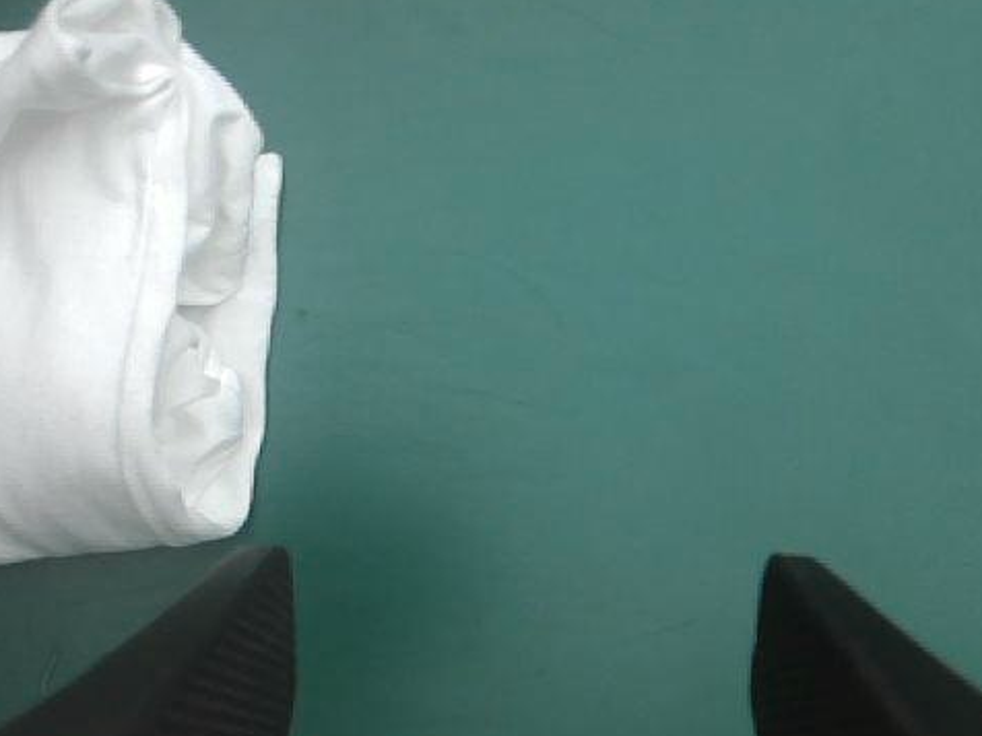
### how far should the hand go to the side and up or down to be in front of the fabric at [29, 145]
Approximately 0.122 m left and 0.032 m up.

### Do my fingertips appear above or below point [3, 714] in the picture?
The fingertips appear above point [3, 714] in the picture.

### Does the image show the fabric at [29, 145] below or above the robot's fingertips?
The fabric at [29, 145] appears above the robot's fingertips in the image.

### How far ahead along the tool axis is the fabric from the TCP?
0.152 m from the fingertips.

